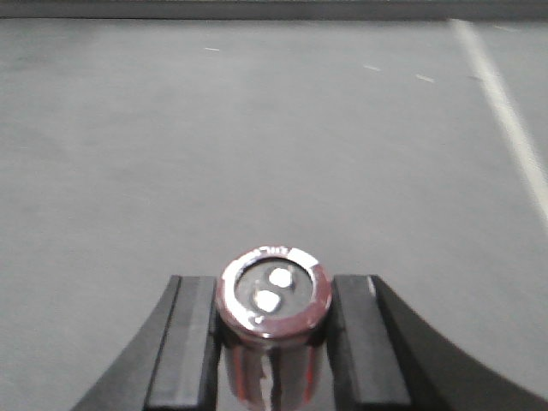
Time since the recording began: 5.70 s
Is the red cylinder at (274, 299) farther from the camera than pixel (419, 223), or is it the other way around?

pixel (419, 223)

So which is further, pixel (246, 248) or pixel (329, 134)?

pixel (329, 134)

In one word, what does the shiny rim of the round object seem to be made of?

Metal

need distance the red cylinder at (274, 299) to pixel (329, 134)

approximately 588 mm

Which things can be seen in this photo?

A shiny reddish cylinder, two dark gripper fingers and a grey surface with a pale stripe are in view.

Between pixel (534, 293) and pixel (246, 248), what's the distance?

approximately 310 mm

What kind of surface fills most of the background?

It is a plain, flat grey surface with a pale line along its right side.

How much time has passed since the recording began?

5.70 seconds

